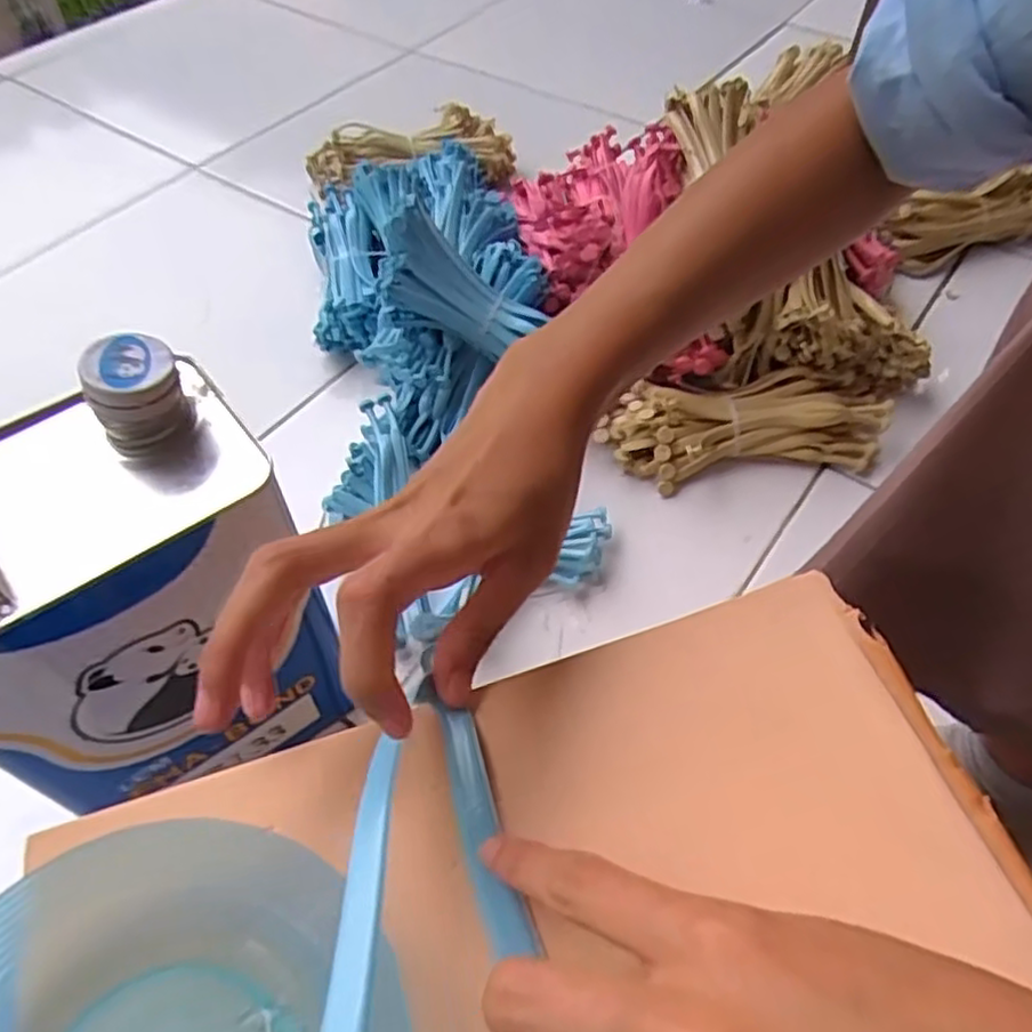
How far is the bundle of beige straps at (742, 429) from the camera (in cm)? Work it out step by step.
Edges: (593, 438), (891, 412)
Real size ≈ 24.8 cm
Apparent size = √((891 - 593)² + (438 - 412)²) = 299 px
Focal length ≈ 780 px
Distance = focal length · real size / apparent size = 780 · 24.8 / 299 = 64.7 cm
